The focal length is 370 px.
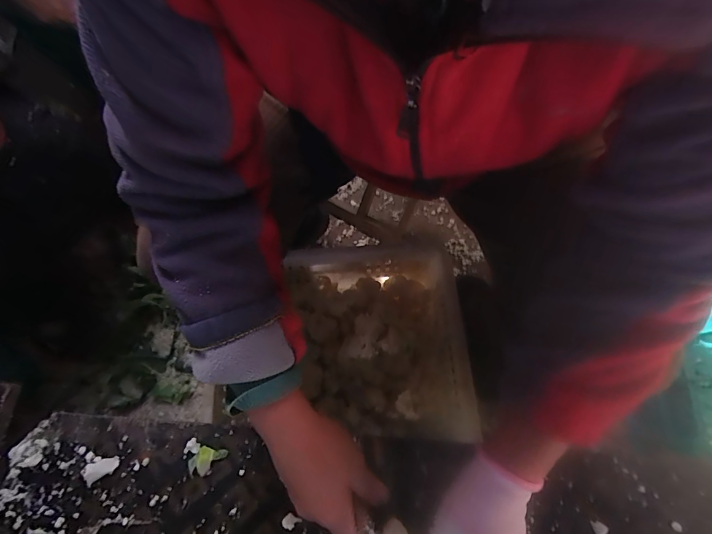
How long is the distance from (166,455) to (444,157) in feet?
1.359

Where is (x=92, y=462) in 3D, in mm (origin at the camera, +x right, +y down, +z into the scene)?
(-285, 212, 406)

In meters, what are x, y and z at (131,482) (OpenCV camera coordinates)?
(-0.239, 0.230, 0.400)

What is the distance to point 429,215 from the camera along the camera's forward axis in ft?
2.894

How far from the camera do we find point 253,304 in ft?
0.982

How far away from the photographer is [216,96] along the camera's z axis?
0.238 meters

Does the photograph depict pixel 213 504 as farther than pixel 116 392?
No

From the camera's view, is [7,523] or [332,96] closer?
[332,96]

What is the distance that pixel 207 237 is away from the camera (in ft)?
0.950

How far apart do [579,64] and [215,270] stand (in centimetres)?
26.3

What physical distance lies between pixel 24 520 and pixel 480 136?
572 mm

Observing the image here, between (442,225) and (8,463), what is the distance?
2.670ft

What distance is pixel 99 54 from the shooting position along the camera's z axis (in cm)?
22.5

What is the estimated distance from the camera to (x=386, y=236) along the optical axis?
88.0 cm

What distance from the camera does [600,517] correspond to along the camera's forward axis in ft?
1.203

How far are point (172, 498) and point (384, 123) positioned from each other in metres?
0.421

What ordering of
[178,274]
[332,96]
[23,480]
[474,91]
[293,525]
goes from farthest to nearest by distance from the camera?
[23,480] → [293,525] → [178,274] → [332,96] → [474,91]

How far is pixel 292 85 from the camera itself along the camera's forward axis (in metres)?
0.238

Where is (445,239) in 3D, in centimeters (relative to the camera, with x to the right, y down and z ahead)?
(20.9, -6.5, 87.6)

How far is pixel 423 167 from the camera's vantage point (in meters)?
0.276

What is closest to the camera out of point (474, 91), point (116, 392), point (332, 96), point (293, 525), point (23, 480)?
point (474, 91)

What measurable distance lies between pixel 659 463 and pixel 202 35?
21.21 inches
